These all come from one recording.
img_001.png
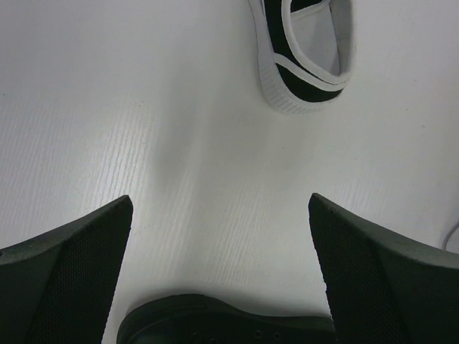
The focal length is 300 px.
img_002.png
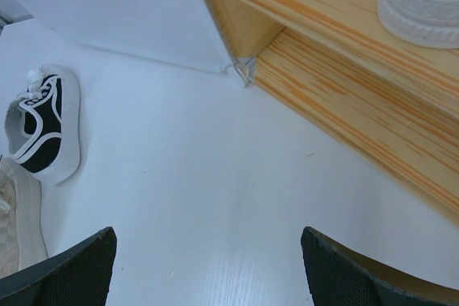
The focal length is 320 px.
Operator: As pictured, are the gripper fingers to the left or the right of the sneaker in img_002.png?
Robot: Right
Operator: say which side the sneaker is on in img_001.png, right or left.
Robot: Right
